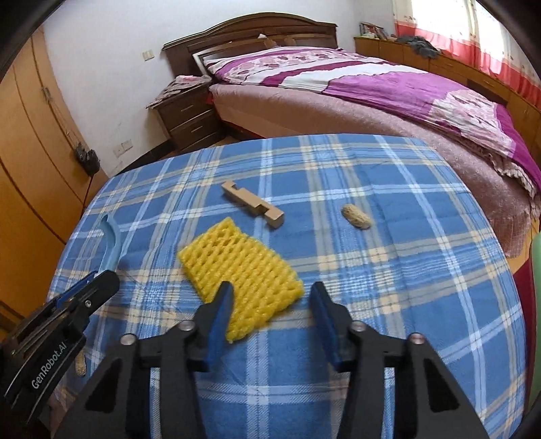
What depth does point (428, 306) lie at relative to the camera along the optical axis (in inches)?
4.07

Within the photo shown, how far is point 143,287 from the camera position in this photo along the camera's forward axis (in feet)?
0.491

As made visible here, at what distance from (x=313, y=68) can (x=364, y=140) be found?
1221mm

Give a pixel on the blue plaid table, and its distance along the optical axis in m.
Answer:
[388,270], 0.126 m

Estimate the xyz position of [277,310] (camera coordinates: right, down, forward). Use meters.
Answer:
(0.003, 0.046, 0.119)

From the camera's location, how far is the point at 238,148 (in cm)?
25.6

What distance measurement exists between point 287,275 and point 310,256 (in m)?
0.027

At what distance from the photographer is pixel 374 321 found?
4.24 inches

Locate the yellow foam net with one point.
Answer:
(241,283)

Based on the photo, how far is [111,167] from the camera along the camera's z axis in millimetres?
1338

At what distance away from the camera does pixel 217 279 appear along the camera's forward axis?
0.427 feet

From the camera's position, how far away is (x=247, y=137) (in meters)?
1.280

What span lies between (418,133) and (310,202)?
52.9cm

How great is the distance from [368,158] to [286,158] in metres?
0.094

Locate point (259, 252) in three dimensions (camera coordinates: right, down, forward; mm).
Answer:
(-8, 12, 139)

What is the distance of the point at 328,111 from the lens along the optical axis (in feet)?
2.041

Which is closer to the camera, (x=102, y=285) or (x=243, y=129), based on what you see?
(x=102, y=285)

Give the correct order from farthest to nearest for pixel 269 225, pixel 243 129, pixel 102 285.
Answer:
pixel 243 129 > pixel 269 225 > pixel 102 285

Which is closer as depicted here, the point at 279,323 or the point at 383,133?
the point at 279,323
